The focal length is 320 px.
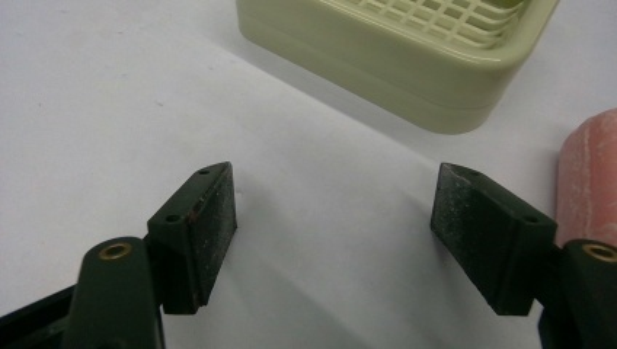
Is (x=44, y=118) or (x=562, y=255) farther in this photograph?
(x=44, y=118)

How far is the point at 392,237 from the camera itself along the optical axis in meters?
0.103

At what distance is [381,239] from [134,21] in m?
0.156

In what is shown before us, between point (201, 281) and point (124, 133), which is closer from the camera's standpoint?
point (201, 281)

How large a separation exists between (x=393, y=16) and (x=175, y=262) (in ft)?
0.409

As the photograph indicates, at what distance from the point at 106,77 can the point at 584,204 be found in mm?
181

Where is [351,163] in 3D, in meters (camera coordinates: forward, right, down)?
(0.116, 0.016, -0.004)

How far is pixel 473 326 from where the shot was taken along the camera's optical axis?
0.296 ft

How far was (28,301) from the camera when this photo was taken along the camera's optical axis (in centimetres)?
9.3

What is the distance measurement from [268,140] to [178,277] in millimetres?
67

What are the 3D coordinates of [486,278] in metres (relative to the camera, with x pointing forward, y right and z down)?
(0.071, 0.041, 0.023)

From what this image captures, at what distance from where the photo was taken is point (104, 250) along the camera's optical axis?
6.1 cm

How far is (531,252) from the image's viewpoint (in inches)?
2.48

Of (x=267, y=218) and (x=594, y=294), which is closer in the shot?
(x=594, y=294)

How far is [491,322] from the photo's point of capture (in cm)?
9.1

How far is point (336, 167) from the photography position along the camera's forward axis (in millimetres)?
115

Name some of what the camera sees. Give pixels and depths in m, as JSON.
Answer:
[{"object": "pink soap", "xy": [588, 175], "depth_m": 0.092}]

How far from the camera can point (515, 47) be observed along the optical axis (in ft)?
0.324
